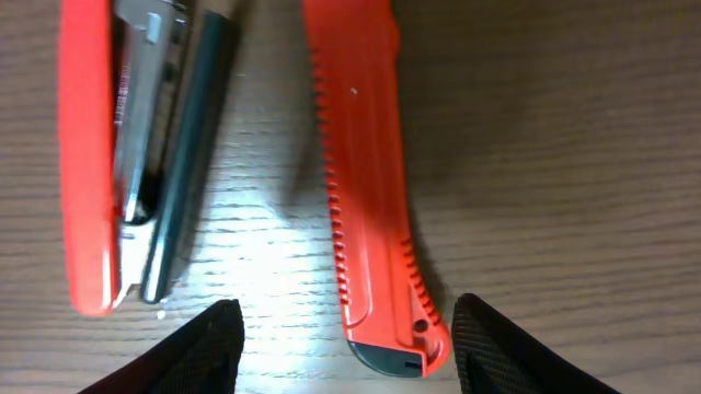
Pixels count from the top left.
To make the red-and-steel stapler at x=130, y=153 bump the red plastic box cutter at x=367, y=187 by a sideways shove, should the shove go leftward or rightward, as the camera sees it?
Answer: Rightward
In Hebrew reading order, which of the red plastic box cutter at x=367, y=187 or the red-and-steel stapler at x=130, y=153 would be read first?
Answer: The red plastic box cutter
